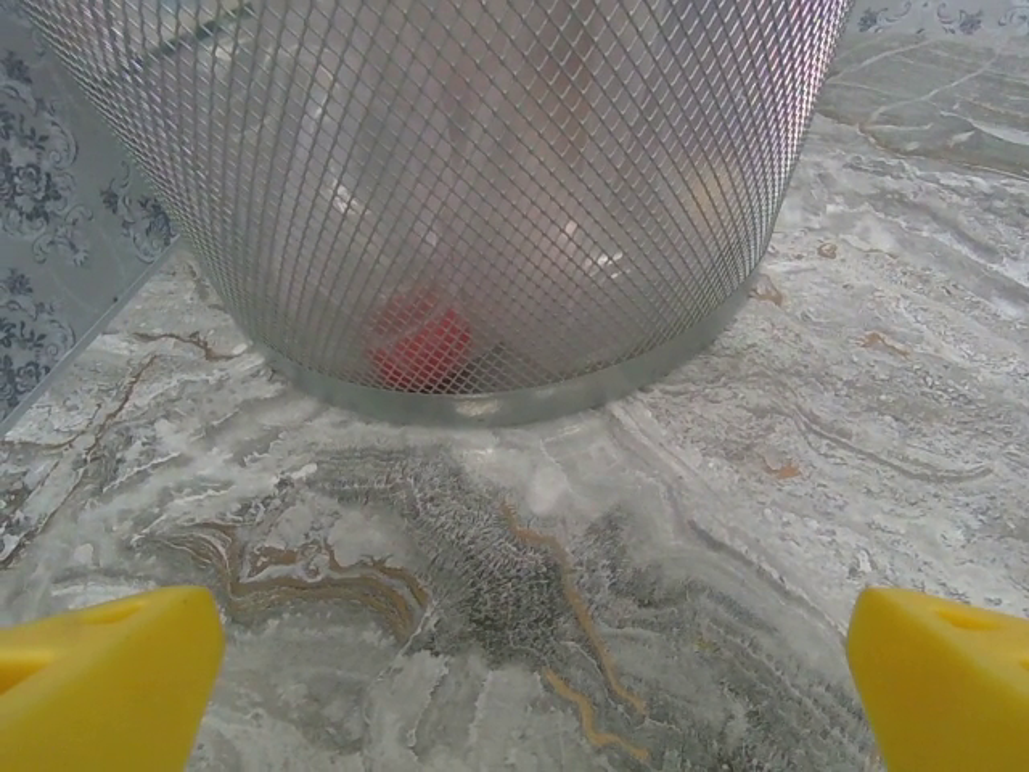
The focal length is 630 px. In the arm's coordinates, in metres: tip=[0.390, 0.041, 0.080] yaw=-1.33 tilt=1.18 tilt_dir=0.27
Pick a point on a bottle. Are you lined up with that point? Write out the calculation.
Bottle: at (423, 340)
Where the gripper would land, going straight down: (548, 731)
Error right in the image ~ -0.030 m
Error up in the image ~ 0.086 m
Image right, in the arm's axes = (cos(yaw), sin(yaw)) = (cos(-1.33), sin(-1.33)) = (0.238, -0.971)
Image up, in the arm's axes = (-sin(yaw), cos(yaw)) = (0.971, 0.238)
Move = error right * image right + error up * image up = -0.030 * (0.238, -0.971) + 0.086 * (0.971, 0.238) = (0.076, 0.050) m
New position = tip + move = (0.390, 0.041) + (0.076, 0.050) = (0.466, 0.091) m
Distance to move = sqrt(0.076**2 + 0.050**2) = 0.091 m
Lined up (within 0.02 m)? 0.091 >= 0.02, so no
